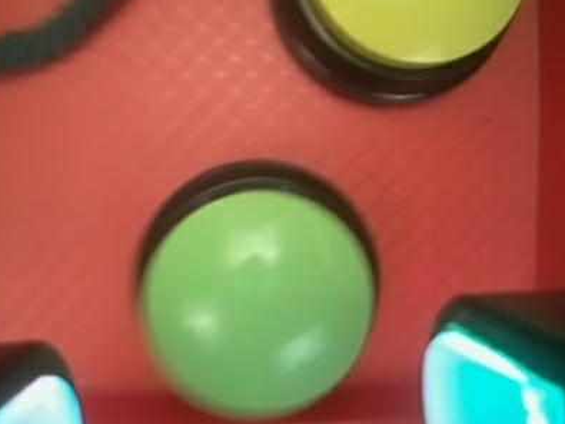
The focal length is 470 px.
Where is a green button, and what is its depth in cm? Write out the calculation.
Position in the image: (258, 301)
Opposite edges: (153, 354), (365, 253)
Size in pixels = sqrt((365 - 153)^2 + (354 - 253)^2) = 235 px
Physical size: about 7.3 cm
Distance = focal length * physical size / size in pixels = 470 * 7.3 / 235 = 14.6 cm
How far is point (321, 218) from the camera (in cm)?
14.3
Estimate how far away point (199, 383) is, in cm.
14.6
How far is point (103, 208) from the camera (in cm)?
17.6
